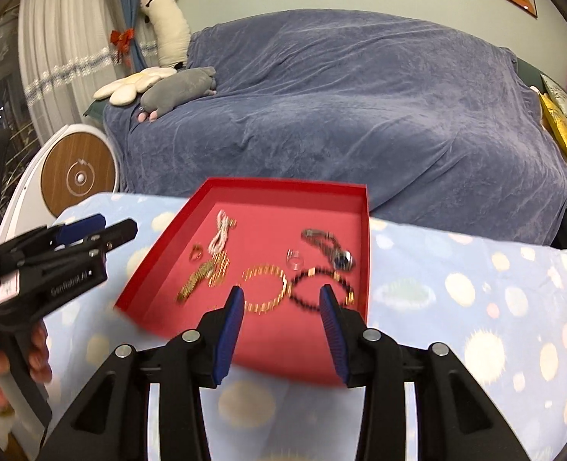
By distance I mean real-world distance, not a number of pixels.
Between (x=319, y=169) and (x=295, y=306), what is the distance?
58.1 centimetres

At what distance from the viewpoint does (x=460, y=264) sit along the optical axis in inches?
9.66

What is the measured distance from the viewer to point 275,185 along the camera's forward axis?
330 millimetres

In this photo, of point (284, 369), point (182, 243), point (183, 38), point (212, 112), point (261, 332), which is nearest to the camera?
point (284, 369)

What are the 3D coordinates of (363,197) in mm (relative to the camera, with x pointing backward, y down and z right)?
(-302, -45, 108)

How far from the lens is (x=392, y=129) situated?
2.030 ft

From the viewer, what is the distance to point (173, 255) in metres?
0.29

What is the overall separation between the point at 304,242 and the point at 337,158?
1.606 feet

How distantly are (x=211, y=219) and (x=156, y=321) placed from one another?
17.6cm

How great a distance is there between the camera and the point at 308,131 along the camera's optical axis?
2.287 feet

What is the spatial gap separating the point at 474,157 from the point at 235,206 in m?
0.73

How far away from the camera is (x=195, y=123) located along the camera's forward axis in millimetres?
819

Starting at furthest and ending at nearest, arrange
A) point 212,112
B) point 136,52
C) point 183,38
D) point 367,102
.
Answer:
point 183,38, point 136,52, point 212,112, point 367,102

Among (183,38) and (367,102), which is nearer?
(367,102)

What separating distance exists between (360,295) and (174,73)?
1.44m

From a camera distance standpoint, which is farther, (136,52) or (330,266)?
(136,52)

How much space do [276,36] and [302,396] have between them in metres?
1.43

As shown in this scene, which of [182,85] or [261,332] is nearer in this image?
[261,332]

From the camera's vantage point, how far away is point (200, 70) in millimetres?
1004

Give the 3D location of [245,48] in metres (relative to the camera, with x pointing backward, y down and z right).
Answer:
(-1.055, -1.055, -0.217)

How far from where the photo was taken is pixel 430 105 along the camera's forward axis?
713 mm

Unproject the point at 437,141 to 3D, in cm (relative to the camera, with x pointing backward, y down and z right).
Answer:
(-58.1, -27.4, 48.0)

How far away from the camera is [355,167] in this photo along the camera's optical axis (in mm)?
692
